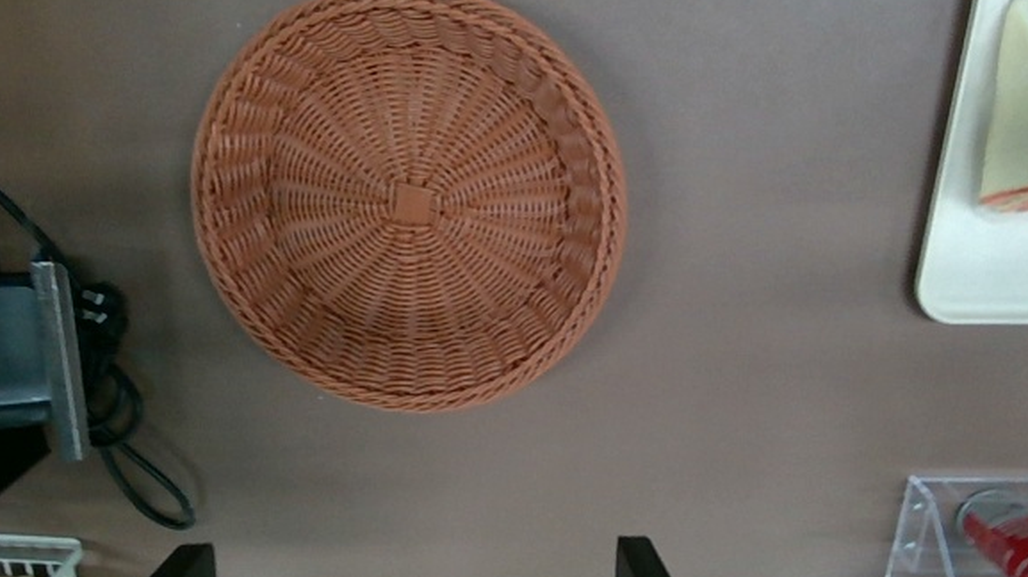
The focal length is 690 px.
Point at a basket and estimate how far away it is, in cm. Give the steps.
Position in the image: (410, 193)
Edge pixels: (193, 195), (624, 195)
Apparent span = 624 - 193 = 431 px
Real span ~ 28.9 cm
Depth = focal length * real span / apparent span = 690 * 28.9 / 431 = 46.3 cm
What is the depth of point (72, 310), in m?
0.489
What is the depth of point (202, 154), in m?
0.454
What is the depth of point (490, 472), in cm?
59.6
